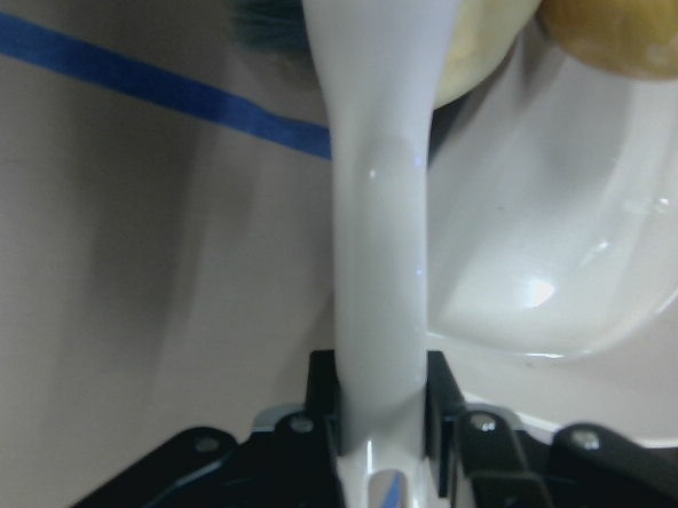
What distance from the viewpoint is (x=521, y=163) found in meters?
0.21

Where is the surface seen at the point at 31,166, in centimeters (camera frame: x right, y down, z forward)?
(-8.6, -2.4, 14.9)

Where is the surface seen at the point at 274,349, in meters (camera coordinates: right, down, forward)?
(-0.024, 0.036, 0.201)

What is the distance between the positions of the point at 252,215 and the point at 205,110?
37 mm

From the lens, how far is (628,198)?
0.24 meters

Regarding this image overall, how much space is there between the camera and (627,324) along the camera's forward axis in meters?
0.26

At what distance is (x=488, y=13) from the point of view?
6.27 inches

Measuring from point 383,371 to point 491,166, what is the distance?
4.21 inches

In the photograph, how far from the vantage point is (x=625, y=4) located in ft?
0.47

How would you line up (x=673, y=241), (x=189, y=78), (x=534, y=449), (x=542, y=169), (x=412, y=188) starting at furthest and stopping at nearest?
(x=673, y=241) → (x=542, y=169) → (x=189, y=78) → (x=412, y=188) → (x=534, y=449)

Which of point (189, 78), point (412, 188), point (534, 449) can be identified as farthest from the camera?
point (189, 78)

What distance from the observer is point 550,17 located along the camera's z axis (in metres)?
0.17

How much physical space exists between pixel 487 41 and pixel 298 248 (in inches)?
3.59

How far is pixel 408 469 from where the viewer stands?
0.14 meters

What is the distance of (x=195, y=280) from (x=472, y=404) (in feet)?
0.33

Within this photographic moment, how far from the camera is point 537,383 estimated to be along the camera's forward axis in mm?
246

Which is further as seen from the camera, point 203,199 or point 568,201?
point 568,201

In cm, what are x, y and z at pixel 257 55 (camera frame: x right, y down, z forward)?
(-2.5, -6.0, 16.2)

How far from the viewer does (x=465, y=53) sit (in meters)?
0.16

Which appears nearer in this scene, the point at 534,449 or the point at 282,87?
the point at 534,449

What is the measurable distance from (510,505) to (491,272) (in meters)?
0.15

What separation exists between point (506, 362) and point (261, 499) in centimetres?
16.7

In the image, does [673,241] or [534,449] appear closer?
[534,449]
